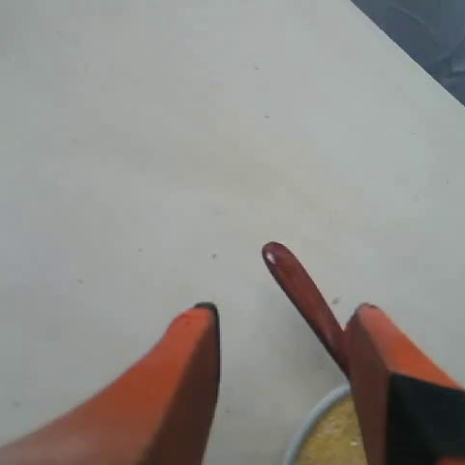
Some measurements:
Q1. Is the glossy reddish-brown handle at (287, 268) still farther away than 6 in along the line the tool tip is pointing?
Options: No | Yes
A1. No

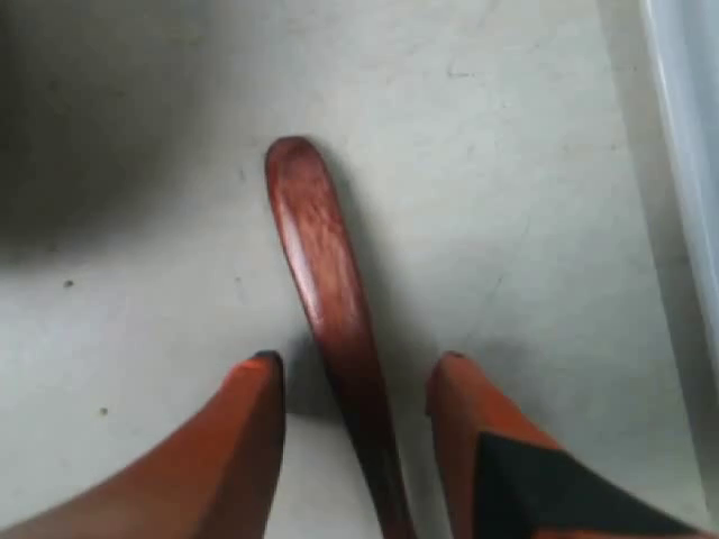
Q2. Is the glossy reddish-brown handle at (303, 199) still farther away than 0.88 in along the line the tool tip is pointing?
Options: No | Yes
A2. No

